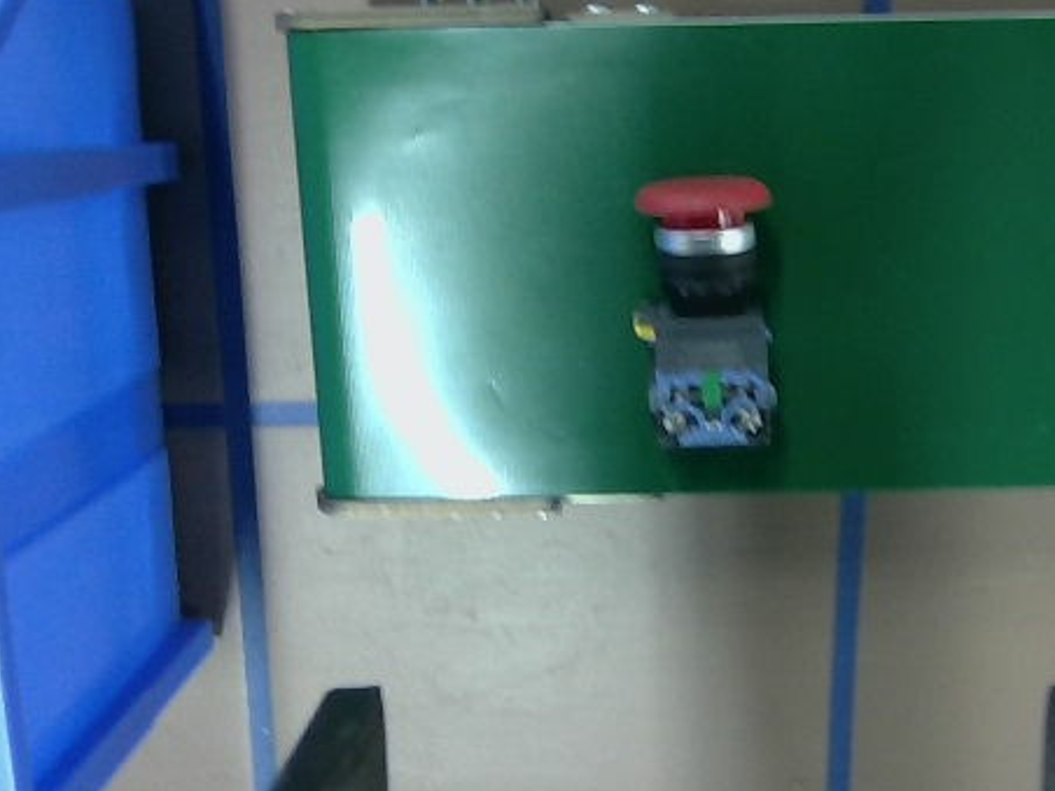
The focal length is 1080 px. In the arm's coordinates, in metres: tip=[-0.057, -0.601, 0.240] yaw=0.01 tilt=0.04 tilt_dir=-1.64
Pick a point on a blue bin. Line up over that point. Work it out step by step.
Blue bin: pixel (24, 162)
Spot straight below the gripper: (686, 417)
Gap right in the image ≈ -0.181 m
Gap up in the image ≈ 0.084 m
Image right, in the arm's axes = (cos(yaw), sin(yaw)) = (cos(0.01), sin(0.01)) = (1.000, 0.010)
Image up, in the arm's axes = (-sin(yaw), cos(yaw)) = (-0.010, 1.000)
Move = gap right · image right + gap up · image up = -0.181 · (1.000, 0.010) + 0.084 · (-0.010, 1.000) = (-0.182, 0.082) m
New position = tip + move = (-0.057, -0.601) + (-0.182, 0.082) = (-0.239, -0.519) m
Length of the move = √((-0.182)² + 0.082²) = 0.200 m
Lined up before the move (within 0.02 m)? 0.200 ≥ 0.02, so no
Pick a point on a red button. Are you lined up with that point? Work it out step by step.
Red button: pixel (715, 199)
Spot straight below the gripper: (686, 417)
Gap right in the image ≈ 0.010 m
Gap up in the image ≈ 0.067 m
Image right, in the arm's axes = (cos(yaw), sin(yaw)) = (cos(0.01), sin(0.01)) = (1.000, 0.010)
Image up, in the arm's axes = (-sin(yaw), cos(yaw)) = (-0.010, 1.000)
Move = gap right · image right + gap up · image up = 0.010 · (1.000, 0.010) + 0.067 · (-0.010, 1.000) = (0.009, 0.067) m
New position = tip + move = (-0.057, -0.601) + (0.009, 0.067) = (-0.048, -0.534) m
Length of the move = √(0.009² + 0.067²) = 0.068 m
Lined up (within 0.02 m)? 0.068 ≥ 0.02, so no
